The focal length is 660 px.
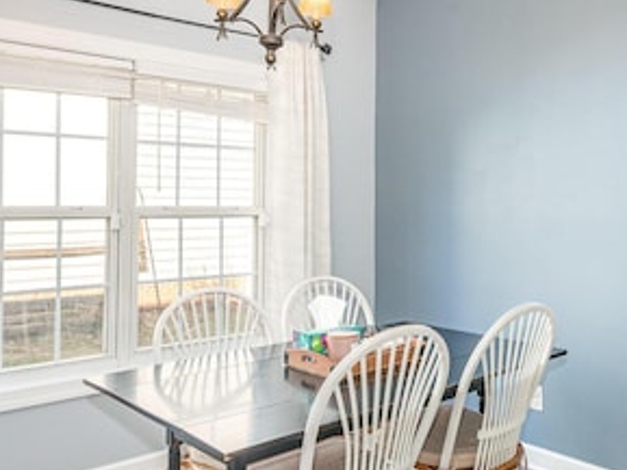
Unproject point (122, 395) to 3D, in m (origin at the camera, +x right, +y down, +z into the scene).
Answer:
(-0.58, 0.50, 2.31)

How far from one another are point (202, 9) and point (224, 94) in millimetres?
452

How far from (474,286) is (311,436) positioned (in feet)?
6.81

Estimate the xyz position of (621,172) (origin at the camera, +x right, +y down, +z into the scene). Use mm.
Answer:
(1423, -288, 2858)

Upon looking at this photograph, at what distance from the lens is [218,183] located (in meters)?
3.84

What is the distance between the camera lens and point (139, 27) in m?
3.41

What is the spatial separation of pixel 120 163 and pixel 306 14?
1.62 metres

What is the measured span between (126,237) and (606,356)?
240 centimetres

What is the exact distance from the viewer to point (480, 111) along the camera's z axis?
358 cm

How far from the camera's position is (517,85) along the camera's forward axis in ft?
11.0

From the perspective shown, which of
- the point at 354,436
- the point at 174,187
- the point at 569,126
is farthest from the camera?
the point at 174,187

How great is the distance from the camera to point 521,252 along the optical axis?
11.1ft

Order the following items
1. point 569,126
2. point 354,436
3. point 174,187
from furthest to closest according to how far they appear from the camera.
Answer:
point 174,187 > point 569,126 > point 354,436

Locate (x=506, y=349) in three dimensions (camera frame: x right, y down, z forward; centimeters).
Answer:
(71, 42, 239)

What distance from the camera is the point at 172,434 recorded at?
2223 millimetres

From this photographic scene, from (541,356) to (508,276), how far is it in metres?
1.23

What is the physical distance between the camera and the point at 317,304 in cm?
275

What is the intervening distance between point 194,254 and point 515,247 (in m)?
1.72

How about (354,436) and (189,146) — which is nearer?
(354,436)

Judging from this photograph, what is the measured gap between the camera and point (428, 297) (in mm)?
3987

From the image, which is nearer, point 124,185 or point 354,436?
point 354,436

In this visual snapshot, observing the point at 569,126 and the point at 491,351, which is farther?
the point at 569,126

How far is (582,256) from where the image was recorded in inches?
121
